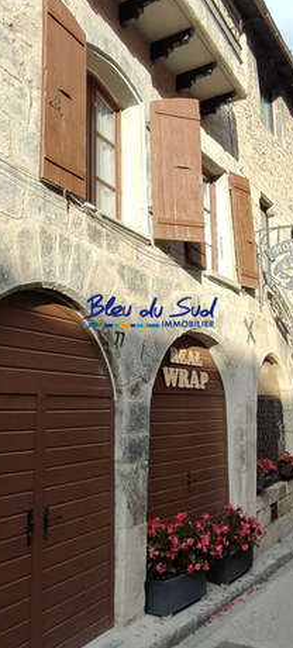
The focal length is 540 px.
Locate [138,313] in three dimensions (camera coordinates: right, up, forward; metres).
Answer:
(-0.08, 0.11, 5.46)

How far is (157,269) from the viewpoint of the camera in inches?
233

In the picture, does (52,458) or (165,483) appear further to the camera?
(165,483)

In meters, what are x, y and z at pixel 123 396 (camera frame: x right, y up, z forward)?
(-0.21, -0.67, 5.09)

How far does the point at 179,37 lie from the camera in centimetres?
650

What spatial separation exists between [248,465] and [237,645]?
9.85ft

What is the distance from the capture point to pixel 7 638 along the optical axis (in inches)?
146

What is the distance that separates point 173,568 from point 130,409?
1655 mm

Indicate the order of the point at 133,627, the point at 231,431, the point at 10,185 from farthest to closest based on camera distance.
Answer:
the point at 231,431
the point at 133,627
the point at 10,185

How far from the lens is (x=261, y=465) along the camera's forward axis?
27.8 ft

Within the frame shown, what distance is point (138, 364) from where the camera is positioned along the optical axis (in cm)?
533

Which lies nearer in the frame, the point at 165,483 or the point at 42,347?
the point at 42,347

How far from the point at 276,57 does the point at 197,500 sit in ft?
30.5

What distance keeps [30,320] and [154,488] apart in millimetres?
2558

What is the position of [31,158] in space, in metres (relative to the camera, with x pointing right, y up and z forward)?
(-0.89, 1.29, 4.21)

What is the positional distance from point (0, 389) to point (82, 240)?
5.01 feet

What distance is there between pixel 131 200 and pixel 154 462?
9.31 feet

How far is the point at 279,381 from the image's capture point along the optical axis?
9753 millimetres

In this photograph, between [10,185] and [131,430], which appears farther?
[131,430]

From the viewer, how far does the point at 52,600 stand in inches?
164

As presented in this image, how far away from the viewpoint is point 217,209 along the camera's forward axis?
8.24 metres

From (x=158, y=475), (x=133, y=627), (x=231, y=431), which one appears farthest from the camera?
(x=231, y=431)

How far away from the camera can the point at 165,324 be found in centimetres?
590
